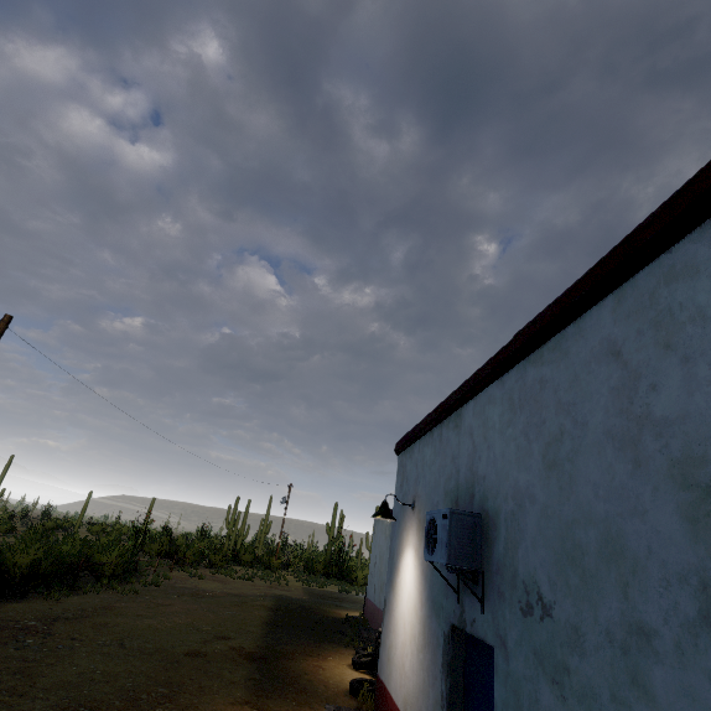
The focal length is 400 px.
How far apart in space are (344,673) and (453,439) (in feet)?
25.1

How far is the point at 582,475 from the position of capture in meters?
2.89

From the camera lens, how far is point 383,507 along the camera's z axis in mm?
6879

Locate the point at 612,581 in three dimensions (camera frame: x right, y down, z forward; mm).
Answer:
(1577, 1394, 2442)

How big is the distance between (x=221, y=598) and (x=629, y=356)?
19357mm

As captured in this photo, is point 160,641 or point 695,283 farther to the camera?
point 160,641

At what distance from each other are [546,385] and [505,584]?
184cm

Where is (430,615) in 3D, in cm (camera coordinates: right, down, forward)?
(99, 346, 525)

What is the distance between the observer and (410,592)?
6253mm

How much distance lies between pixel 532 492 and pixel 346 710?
654 centimetres

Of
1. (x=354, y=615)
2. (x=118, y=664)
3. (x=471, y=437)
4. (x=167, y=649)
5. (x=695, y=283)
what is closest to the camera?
(x=695, y=283)

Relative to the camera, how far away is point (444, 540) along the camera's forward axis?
163 inches

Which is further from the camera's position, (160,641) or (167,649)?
(160,641)

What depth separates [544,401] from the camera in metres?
3.56

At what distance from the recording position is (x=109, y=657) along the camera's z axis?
26.4ft

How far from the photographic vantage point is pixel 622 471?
2536 millimetres

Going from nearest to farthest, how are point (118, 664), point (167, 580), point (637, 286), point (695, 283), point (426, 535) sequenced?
1. point (695, 283)
2. point (637, 286)
3. point (426, 535)
4. point (118, 664)
5. point (167, 580)

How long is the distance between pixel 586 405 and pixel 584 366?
32 centimetres

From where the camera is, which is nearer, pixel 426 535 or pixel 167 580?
pixel 426 535

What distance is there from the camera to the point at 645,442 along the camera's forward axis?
7.88 feet

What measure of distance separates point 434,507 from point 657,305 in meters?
4.34

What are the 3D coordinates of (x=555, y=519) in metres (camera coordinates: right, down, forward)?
(1.55, 1.28, 3.09)

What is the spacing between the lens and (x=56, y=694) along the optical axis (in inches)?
243
